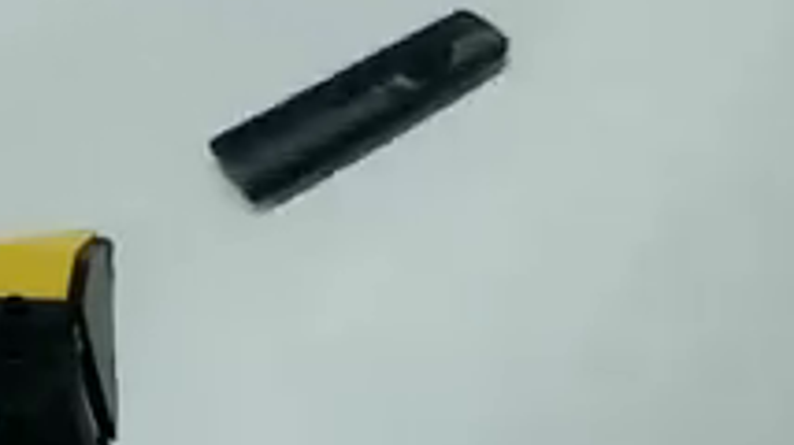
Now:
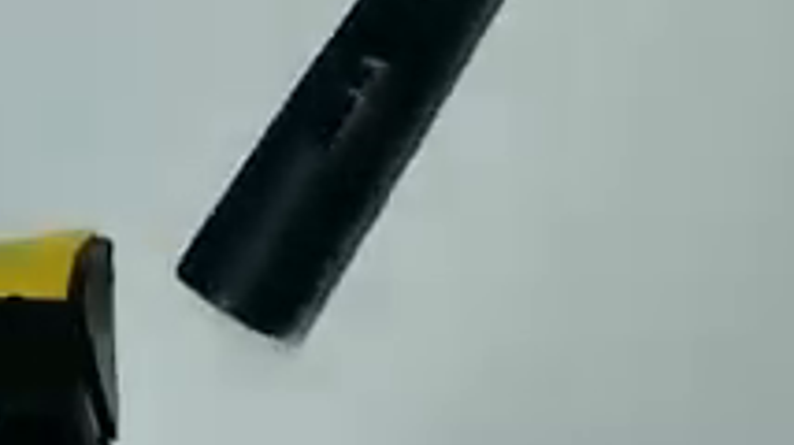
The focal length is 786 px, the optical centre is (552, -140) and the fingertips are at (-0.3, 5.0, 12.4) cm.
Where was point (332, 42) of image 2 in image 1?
[372, 56]
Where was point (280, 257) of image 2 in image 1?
[284, 161]
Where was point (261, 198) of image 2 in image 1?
[284, 123]
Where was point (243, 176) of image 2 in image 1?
[277, 109]
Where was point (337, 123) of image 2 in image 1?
[353, 99]
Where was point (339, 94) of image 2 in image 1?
[362, 85]
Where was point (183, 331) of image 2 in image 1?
[186, 191]
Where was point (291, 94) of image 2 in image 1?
[330, 76]
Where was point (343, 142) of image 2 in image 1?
[355, 114]
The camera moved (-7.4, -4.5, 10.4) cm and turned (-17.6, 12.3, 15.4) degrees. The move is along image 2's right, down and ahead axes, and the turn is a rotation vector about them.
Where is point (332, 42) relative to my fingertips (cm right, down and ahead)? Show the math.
In image 1: (372, 56)
Lens distortion: small
Without the rotation = (372, 56) rotated by (17.6, -12.3, -15.4) degrees = (224, -118)
Disparity in y = -118 - 42 = -160 px
Pixels from centre = -118 - (-140) = 22 px
Depth = (focal length * move down - pixels from centre * move ahead) / disparity = (786 * (-4.5) - 22 * 10.4) / (-160) = (-3537 - 228.8) / (-160) = -3765.8 / (-160) = 23.5 cm
Right of the camera ~ -6.9 cm
Down from the camera ~ 5.7 cm
Offset = (right, down, depth) - fingertips = (-6.9, 5.7, 23.5) - (-0.3, 5.0, 12.4) = (-6.6, 0.7, 11.1) cm
Between the fingers? no
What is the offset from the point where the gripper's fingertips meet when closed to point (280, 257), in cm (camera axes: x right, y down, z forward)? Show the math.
In image 1: (284, 161)
Lens distortion: large, but it mostly cancels out here
Without the rotation = (284, 161) rotated by (17.6, -12.3, -15.4) degrees = (173, 4)
Disparity in y = 4 - 257 = -253 px
Pixels from centre = 4 - (-140) = 144 px
Depth = (focal length * move down - pixels from centre * move ahead) / disparity = (786 * (-4.5) - 144 * 10.4) / (-253) = (-3537 - 1497.6) / (-253) = -5034.6 / (-253) = 19.9 cm
Right of the camera ~ -8.0 cm
Down from the camera ~ 11.6 cm
Offset = (right, down, depth) - fingertips = (-8.0, 11.6, 19.9) - (-0.3, 5.0, 12.4) = (-7.7, 6.6, 7.5) cm
Between the fingers? no
